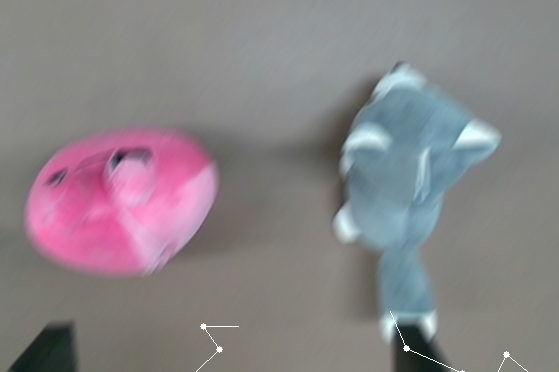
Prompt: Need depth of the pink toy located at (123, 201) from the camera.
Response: 0.446 metres

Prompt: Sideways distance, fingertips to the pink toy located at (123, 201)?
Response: left 0.109 metres

